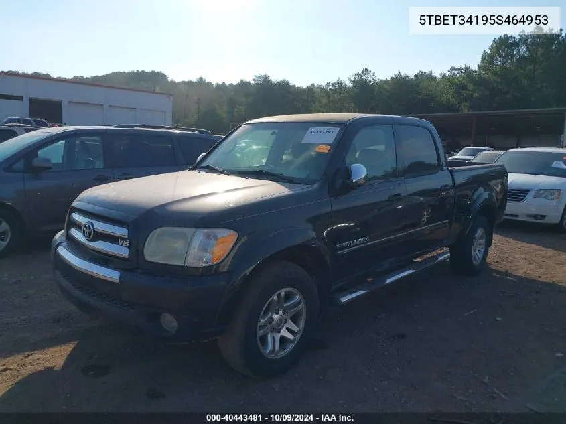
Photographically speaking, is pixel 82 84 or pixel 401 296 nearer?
pixel 401 296

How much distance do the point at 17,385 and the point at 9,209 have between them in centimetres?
356

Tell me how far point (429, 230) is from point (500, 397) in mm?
2073

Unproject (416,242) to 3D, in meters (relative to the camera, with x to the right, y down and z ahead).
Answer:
(1.39, 0.31, 4.95)

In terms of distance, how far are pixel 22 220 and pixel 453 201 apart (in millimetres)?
5460

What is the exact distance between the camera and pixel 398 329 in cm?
451

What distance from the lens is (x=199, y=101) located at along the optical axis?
2744 inches

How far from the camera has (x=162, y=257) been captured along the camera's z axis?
3.07m

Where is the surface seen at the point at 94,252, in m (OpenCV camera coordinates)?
(-1.36, 0.29, 3.43)

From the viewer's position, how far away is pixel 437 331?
448cm

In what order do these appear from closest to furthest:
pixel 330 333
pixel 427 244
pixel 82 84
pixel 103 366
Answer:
pixel 103 366, pixel 330 333, pixel 427 244, pixel 82 84

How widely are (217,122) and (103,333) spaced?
66058mm

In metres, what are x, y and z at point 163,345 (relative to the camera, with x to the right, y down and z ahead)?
(-0.99, 1.11, 3.92)

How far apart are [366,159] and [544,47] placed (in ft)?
187

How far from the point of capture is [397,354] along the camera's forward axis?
398 centimetres

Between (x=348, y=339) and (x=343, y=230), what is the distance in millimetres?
1042

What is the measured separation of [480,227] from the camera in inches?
245

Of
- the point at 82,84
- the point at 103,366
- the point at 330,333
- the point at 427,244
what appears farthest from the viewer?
the point at 82,84

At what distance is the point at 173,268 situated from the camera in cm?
303

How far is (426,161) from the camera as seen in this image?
5199 mm

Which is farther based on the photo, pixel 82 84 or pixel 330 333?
pixel 82 84

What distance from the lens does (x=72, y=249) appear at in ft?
12.1
